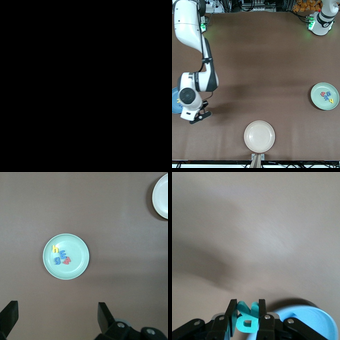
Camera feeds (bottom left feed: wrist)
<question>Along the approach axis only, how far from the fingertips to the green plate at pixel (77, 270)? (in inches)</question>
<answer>17.2</answer>
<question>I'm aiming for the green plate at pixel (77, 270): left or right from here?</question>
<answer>right</answer>
